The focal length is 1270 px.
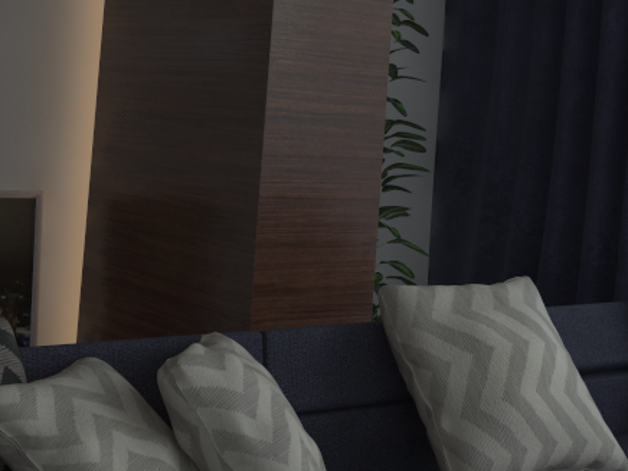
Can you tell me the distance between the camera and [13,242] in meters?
4.52

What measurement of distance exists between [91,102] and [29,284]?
67 cm

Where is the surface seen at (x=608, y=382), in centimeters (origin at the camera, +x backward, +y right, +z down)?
(-320, 73, 36)

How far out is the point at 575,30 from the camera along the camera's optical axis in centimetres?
481

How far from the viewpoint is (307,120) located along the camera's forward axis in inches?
149

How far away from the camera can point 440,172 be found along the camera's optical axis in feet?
18.0

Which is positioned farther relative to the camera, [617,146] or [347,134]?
[617,146]

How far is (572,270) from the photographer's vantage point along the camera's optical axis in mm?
4953

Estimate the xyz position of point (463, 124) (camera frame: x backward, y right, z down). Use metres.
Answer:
(-5.36, 0.63, -0.46)

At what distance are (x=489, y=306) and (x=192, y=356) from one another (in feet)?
2.75

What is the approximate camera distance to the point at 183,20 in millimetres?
4055

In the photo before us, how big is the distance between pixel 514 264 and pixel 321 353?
2556mm

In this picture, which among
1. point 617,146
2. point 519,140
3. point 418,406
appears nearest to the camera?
point 418,406

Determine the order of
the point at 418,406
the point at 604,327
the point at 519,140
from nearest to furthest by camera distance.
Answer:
1. the point at 418,406
2. the point at 604,327
3. the point at 519,140

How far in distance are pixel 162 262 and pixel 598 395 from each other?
61.3 inches

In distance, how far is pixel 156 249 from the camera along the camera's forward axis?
4177 millimetres

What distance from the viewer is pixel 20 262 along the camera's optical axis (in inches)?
179

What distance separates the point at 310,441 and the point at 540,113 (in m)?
2.91

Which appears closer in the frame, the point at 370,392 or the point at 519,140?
the point at 370,392

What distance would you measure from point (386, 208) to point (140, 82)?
98cm

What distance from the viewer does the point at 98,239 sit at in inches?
177

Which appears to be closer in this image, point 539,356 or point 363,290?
point 539,356

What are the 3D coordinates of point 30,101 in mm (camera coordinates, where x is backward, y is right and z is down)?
(-4506, -989, -470)
